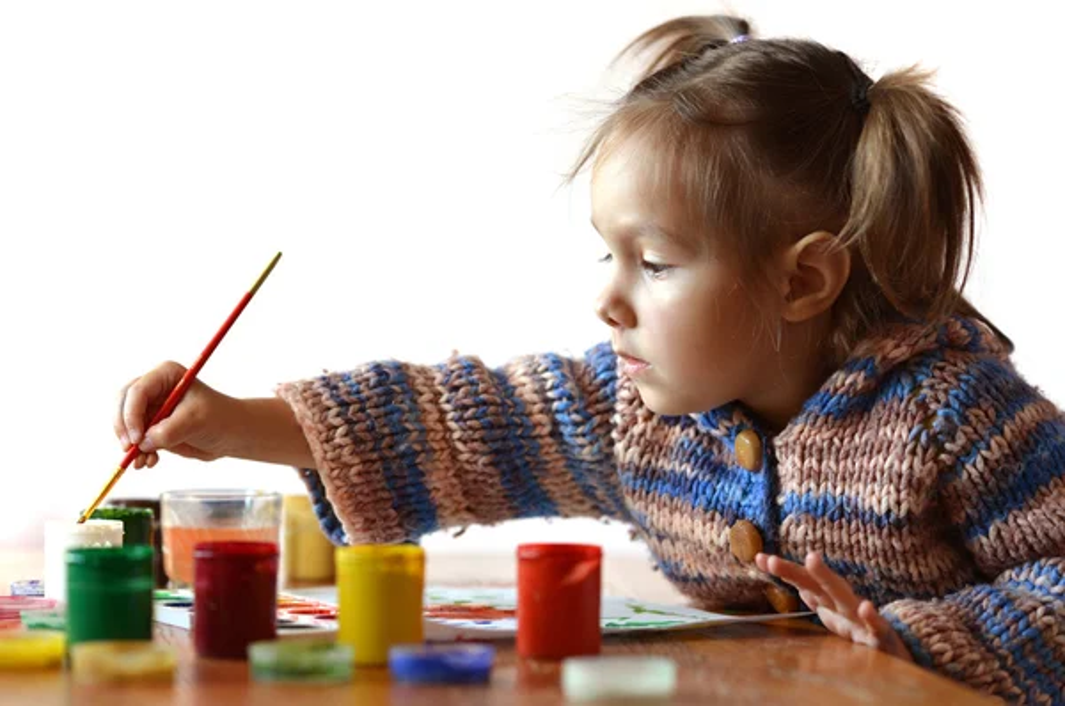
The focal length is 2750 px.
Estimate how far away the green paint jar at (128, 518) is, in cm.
145.9
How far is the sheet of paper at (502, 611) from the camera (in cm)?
134.7
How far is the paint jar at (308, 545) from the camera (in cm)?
165.8
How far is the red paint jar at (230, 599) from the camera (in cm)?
116.9
